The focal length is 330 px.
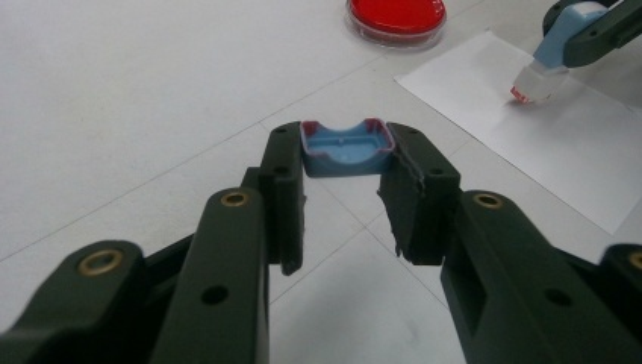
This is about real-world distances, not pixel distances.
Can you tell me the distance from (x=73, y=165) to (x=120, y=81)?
71mm

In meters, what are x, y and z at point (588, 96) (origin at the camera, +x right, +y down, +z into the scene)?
(0.189, -0.061, 0.230)

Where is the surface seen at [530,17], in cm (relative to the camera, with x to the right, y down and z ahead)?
(18.5, -14.5, 28.8)

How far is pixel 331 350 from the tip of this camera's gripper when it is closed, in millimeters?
77

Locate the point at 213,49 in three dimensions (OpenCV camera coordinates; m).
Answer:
(-0.079, -0.098, 0.241)

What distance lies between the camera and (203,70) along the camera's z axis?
22.8 cm

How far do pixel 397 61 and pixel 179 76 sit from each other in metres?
0.155

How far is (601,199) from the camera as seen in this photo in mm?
180

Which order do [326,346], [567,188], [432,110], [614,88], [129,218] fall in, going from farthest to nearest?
[614,88] > [432,110] > [567,188] > [129,218] > [326,346]

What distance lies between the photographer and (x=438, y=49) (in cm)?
25.4

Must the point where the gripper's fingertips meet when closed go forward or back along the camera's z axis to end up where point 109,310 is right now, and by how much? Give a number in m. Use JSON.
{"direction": "back", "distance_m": 0.061}

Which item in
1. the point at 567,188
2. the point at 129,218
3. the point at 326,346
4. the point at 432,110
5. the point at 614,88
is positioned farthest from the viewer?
the point at 614,88

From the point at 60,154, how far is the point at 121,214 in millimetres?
59

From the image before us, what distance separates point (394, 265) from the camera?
0.154 metres

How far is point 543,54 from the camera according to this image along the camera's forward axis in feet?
0.620

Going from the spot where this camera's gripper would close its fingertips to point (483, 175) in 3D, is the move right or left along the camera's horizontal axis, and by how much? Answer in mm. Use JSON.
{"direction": "right", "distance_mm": 88}

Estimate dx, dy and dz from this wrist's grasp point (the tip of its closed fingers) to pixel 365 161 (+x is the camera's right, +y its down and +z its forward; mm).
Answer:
(7, -1, -24)

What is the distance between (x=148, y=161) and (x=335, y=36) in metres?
0.168

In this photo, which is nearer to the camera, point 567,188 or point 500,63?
point 567,188

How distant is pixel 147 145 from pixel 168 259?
0.140 m

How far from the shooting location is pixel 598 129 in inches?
8.33

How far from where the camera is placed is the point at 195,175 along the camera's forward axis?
17.8 centimetres

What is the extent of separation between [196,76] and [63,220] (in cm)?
11.8

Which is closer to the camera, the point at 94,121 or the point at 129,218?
the point at 129,218

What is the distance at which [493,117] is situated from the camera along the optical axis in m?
0.213

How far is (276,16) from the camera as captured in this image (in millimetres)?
271

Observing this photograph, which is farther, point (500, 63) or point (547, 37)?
point (500, 63)
